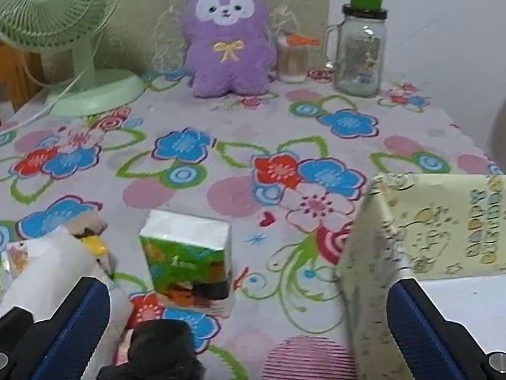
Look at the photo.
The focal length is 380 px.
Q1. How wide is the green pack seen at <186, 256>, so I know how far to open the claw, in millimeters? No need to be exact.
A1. 54 mm

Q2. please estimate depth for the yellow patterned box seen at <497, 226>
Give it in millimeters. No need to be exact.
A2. 223 mm

